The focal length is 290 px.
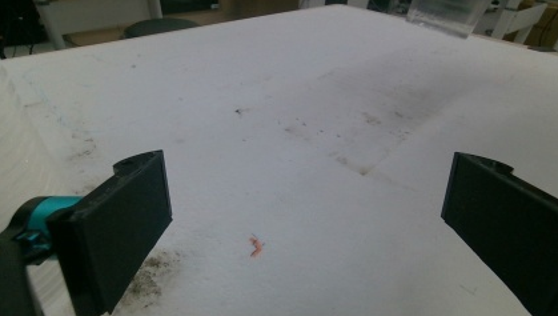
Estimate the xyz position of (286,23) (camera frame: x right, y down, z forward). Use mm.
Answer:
(14, -239, 513)

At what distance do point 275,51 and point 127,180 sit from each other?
1.164 feet

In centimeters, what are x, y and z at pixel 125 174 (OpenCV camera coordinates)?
(-3.9, 0.4, 7.3)

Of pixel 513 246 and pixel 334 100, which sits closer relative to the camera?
pixel 513 246

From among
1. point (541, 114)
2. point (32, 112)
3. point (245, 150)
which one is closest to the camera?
point (245, 150)

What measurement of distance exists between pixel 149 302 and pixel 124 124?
0.152 metres

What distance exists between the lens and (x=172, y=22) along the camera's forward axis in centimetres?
121.8

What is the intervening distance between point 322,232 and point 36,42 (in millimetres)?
2642

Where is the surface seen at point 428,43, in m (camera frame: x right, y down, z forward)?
(0.244, -0.188, 0.470)

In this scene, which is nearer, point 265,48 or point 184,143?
point 184,143

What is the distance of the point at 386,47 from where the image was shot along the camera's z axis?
1.435ft

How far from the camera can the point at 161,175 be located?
0.287 ft

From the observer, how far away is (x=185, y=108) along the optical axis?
0.830 ft

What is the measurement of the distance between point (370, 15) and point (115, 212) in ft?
2.259

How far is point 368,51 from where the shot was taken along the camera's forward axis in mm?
416

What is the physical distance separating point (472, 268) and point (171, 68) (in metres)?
0.321

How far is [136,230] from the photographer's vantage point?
0.072 metres

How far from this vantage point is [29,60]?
12.40 inches

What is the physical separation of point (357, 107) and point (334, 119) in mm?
36

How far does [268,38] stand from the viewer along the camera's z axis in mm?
436

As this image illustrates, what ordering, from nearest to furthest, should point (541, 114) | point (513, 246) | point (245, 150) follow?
point (513, 246), point (245, 150), point (541, 114)

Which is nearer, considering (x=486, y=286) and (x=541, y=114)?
(x=486, y=286)

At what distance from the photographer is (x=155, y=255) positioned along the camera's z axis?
0.139 metres
